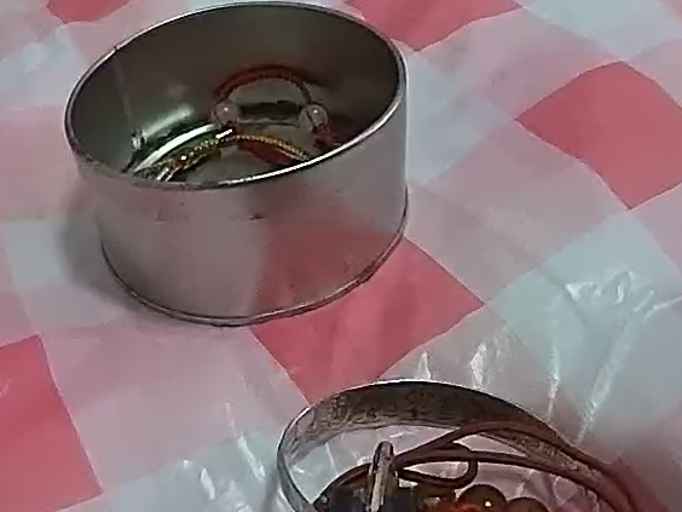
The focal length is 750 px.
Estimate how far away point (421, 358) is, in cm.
19.1
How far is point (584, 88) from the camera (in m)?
0.25
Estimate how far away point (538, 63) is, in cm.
25.9
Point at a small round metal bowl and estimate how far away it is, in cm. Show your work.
Location: (232, 243)
Edge pixels: (88, 198), (406, 126)
Size in the image = sqrt((406 - 88)**2 + (198 - 126)**2) = 326 px
Physical size ~ 8.6 cm
Distance = focal length * physical size / size in the image = 750 * 8.6 / 326 = 19.8 cm
